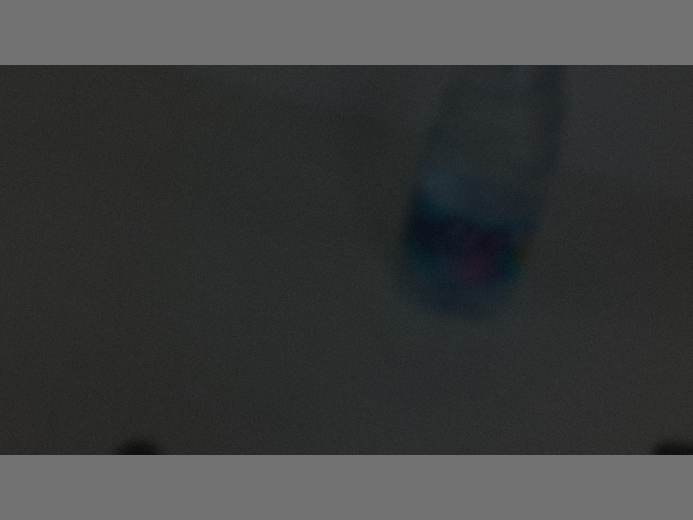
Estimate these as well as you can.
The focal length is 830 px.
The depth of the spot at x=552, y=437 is 0.363 m.
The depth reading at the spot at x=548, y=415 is 0.376 m.
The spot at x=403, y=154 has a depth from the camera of 0.596 m.
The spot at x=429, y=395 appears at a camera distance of 0.373 m.
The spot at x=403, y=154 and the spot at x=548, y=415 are 0.269 m apart.
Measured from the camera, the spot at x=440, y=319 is 0.426 m away.
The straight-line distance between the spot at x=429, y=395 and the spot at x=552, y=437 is 0.057 m.
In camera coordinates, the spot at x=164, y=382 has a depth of 0.352 m.
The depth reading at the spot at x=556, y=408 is 0.381 m.
